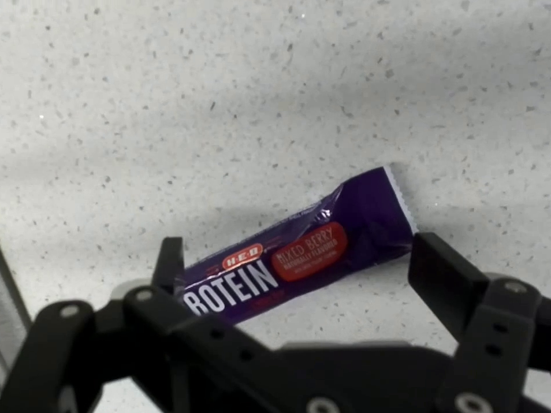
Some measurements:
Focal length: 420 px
From one end to the other, the red label @ (317,249) is roughly 4 cm.
